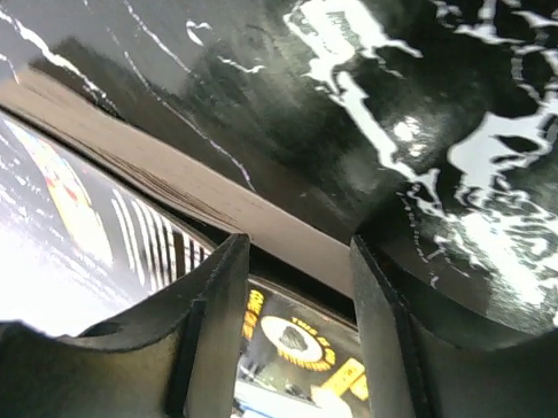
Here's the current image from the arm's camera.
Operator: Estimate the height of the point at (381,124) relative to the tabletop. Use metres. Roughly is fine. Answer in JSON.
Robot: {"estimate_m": 0.00}
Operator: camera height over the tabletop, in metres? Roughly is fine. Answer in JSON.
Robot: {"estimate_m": 0.07}
